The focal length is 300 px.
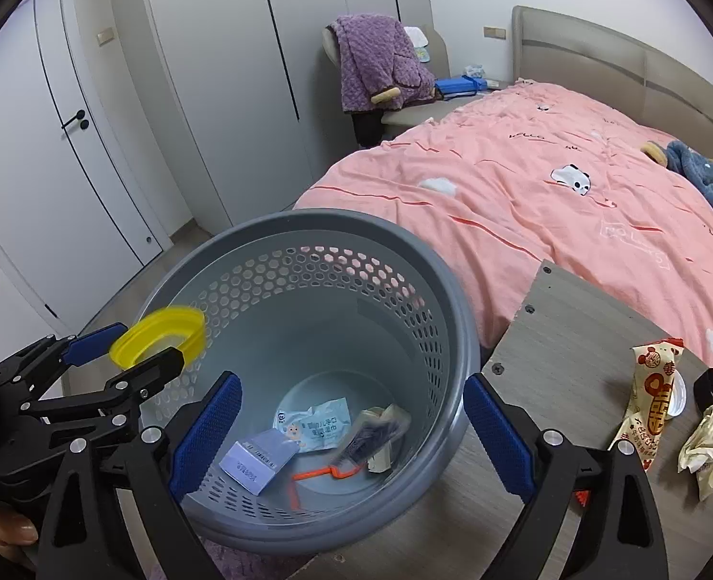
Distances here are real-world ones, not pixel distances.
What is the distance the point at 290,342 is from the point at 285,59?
1277 mm

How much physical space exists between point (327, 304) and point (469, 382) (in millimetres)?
233

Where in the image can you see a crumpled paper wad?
(707,445)

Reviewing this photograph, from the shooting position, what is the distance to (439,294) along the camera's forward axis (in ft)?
0.617

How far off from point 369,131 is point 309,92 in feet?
1.280

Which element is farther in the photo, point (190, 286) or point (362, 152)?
point (362, 152)

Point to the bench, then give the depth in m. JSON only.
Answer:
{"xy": [568, 338], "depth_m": 0.167}

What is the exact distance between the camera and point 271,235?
0.881 feet

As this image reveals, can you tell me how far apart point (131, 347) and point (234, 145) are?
3.744 feet

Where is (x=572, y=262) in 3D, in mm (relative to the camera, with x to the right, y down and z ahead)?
(288, -38, 314)

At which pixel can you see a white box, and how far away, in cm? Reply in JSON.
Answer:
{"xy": [257, 467], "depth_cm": 20.5}

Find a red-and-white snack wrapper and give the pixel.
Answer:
(654, 385)

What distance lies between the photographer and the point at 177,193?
1.403 metres

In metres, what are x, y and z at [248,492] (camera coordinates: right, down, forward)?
(-0.090, 0.169, 0.192)

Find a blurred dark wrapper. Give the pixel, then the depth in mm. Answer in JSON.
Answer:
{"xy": [376, 439], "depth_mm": 327}

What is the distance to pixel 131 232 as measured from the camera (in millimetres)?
1262

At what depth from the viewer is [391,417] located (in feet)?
1.113

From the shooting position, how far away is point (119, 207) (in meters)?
1.150

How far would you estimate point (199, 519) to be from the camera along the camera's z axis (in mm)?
101

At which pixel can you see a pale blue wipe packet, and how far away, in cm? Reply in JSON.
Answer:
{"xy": [316, 426], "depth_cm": 34.3}

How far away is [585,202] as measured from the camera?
0.379 m

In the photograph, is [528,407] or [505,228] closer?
[528,407]

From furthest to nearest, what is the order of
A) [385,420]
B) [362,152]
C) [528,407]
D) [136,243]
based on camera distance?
[136,243] → [362,152] → [385,420] → [528,407]
